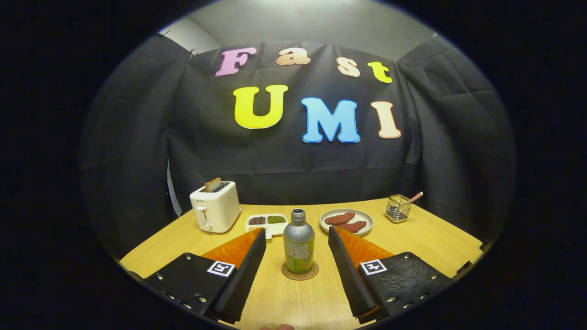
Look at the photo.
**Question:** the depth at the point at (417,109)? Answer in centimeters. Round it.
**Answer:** 76 cm

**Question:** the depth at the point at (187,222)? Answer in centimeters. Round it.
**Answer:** 48 cm

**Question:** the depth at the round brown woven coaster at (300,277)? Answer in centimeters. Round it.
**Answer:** 27 cm

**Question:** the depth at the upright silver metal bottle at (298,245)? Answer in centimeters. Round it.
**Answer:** 24 cm

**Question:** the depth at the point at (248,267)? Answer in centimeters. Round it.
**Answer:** 8 cm

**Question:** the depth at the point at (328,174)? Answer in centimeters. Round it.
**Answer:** 81 cm

